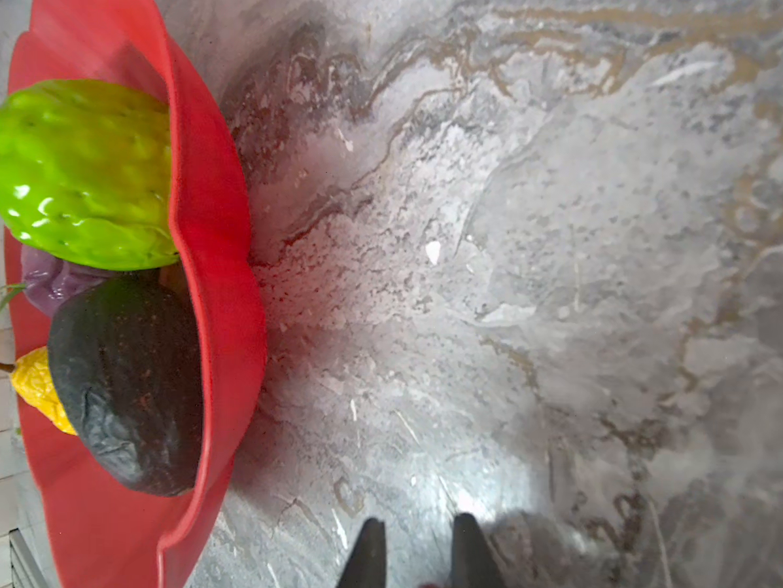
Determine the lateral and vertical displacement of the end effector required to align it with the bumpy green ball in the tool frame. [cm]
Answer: 11.4 cm to the left / 5.8 cm up
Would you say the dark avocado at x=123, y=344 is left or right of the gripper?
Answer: left
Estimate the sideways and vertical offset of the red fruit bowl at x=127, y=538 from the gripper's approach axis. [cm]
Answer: 12.9 cm to the left / 9.8 cm down
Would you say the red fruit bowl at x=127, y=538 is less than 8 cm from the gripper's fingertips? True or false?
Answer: false
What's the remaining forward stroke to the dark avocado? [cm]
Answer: 8.2 cm
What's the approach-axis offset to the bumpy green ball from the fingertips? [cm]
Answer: 9.1 cm
